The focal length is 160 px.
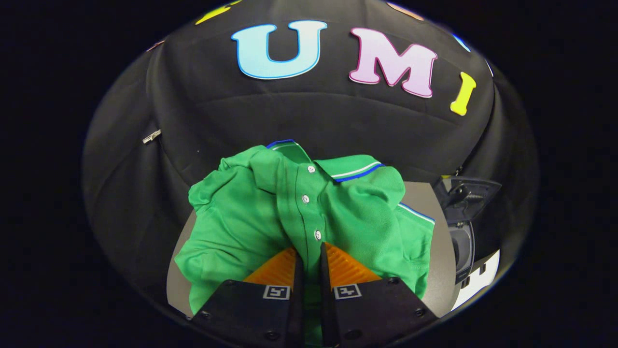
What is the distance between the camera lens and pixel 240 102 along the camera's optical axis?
20.16 inches

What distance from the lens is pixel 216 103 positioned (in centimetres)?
50.3

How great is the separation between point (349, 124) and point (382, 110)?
0.148 meters

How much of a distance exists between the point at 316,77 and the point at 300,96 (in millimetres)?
106

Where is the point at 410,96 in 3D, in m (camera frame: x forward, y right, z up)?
(0.446, 0.372, 0.373)

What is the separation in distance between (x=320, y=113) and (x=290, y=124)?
131 millimetres

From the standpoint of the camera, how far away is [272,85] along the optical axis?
464 millimetres

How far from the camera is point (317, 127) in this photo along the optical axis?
1.978 ft

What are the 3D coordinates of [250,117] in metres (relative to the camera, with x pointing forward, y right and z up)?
(0.568, -0.262, 0.296)

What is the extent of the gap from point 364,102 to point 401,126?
0.202m

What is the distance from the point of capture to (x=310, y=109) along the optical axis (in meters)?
0.540

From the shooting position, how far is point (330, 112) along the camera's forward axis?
54.5cm

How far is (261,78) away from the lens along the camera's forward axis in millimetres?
440

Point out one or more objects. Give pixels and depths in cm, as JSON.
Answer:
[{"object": "black cloth wall", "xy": [309, 121], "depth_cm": 58.0}]

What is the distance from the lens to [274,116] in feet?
1.863
